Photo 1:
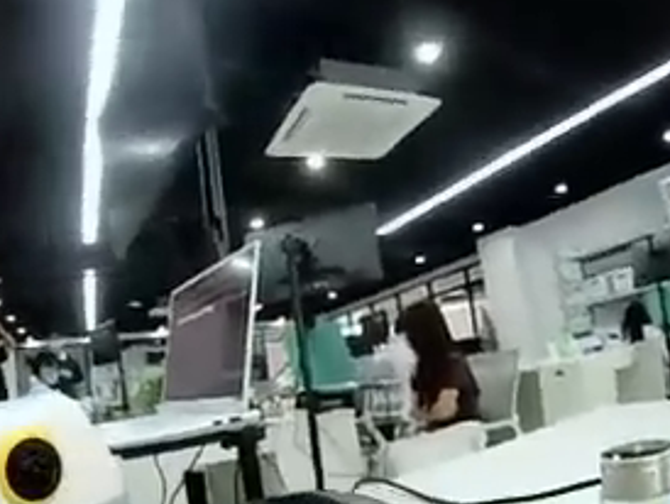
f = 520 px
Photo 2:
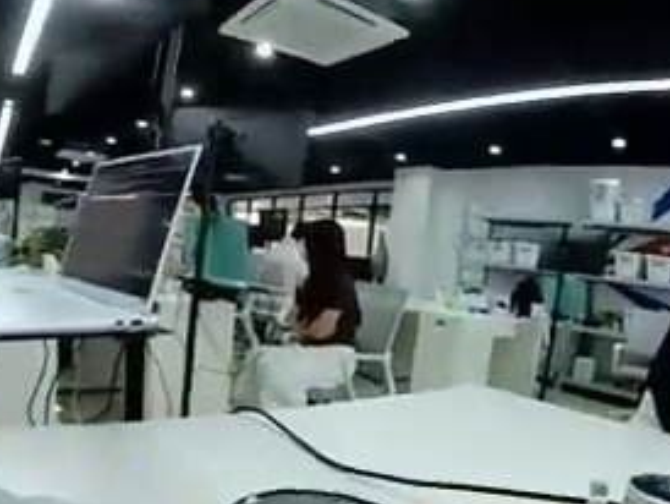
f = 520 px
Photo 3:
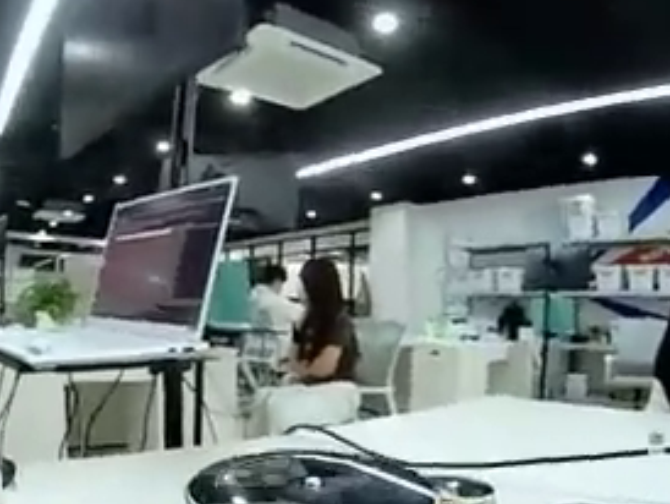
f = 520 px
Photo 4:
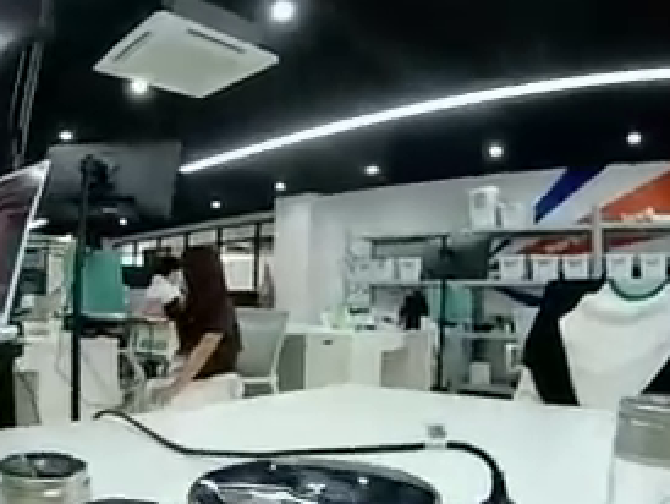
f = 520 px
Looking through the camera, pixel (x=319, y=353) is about 3.4 metres away.
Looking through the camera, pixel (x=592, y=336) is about 1.0 metres away.
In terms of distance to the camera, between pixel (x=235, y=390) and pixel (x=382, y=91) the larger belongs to pixel (x=382, y=91).
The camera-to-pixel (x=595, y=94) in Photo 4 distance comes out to 4.1 metres.
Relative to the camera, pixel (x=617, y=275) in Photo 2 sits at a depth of 4.6 metres.
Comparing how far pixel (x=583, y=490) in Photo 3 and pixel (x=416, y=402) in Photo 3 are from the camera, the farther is pixel (x=416, y=402) in Photo 3.
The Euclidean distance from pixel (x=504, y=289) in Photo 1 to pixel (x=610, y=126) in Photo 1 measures 2.1 metres.
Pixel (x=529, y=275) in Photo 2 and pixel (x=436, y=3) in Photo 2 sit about 3.1 metres from each other.
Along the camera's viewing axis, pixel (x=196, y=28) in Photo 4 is 2.7 metres out.
